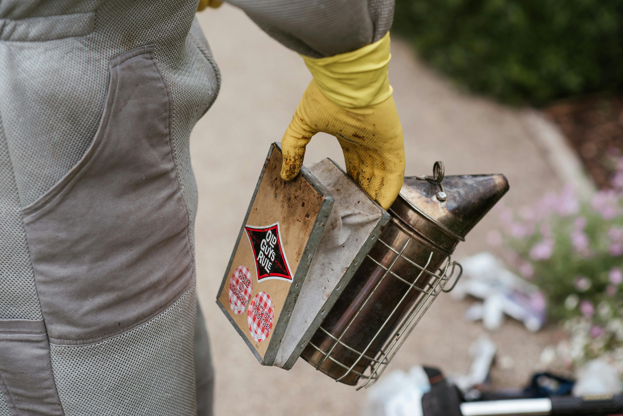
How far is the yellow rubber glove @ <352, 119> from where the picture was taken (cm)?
77.4
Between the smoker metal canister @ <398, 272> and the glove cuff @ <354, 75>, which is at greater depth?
smoker metal canister
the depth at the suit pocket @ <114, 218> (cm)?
75.3
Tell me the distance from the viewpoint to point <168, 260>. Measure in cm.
81.1
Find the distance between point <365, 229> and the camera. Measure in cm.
81.1
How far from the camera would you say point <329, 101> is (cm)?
77.2
